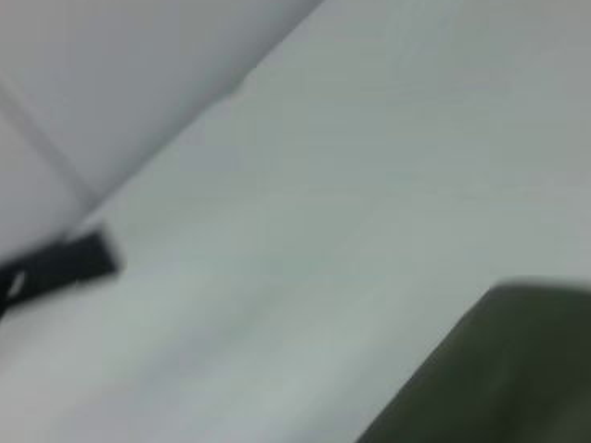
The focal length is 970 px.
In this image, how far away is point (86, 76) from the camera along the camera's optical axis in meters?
0.834

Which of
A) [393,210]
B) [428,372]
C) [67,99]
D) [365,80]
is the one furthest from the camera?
[67,99]

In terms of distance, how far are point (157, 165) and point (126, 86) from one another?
0.255ft

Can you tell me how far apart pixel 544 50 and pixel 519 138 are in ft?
0.290

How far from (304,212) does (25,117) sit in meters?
0.312

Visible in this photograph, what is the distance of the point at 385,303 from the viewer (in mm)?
488

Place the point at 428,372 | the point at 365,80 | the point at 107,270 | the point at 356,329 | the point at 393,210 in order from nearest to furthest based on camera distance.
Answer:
the point at 107,270 → the point at 428,372 → the point at 356,329 → the point at 393,210 → the point at 365,80

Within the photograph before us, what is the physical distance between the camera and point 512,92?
0.584m

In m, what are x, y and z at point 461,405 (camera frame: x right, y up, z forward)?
(0.067, -0.074, 0.393)

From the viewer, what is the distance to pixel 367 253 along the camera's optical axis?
21.07 inches

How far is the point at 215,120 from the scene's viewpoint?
841mm

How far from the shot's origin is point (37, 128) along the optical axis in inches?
32.28

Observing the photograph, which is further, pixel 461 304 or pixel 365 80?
pixel 365 80

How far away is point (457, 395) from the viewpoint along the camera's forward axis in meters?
0.399

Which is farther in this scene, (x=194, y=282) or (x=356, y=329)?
(x=194, y=282)

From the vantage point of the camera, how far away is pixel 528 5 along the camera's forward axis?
0.664 metres

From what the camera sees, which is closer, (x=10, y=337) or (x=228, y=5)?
(x=10, y=337)

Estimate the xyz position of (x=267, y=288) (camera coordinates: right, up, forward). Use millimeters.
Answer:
(-16, -39, 568)

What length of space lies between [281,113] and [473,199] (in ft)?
0.913

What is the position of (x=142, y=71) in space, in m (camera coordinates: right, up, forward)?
(-0.133, 0.130, 0.860)

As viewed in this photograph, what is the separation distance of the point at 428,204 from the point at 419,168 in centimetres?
4.3

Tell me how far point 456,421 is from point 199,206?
0.368 metres

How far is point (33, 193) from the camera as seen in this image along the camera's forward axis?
825 mm
